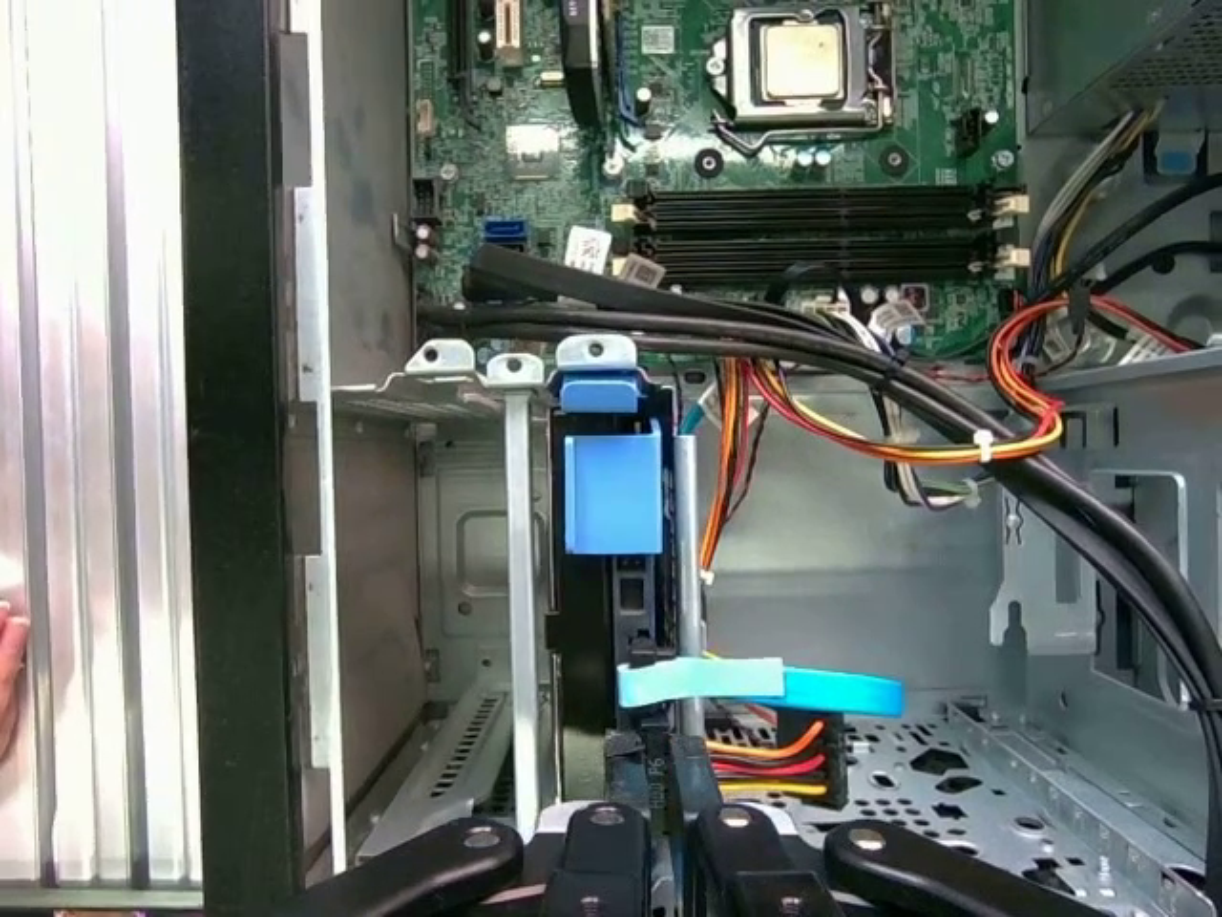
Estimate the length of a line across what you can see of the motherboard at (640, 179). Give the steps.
Physical span ≈ 24.3 cm
Edge pixels: (413, 179), (1018, 179)
Span in pixels = 1018 − 413 = 605 px
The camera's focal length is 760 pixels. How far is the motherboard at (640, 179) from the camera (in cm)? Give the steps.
Depth = focal length × physical span ÷ span in pixels = 760 × 24.3 ÷ 605 = 30.5 cm
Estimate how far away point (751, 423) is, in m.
0.321
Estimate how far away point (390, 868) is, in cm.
9.7
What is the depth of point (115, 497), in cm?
32.2
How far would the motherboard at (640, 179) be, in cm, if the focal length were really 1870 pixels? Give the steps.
Depth = focal length × physical span ÷ span in pixels = 1870 × 24.3 ÷ 605 = 75.1 cm
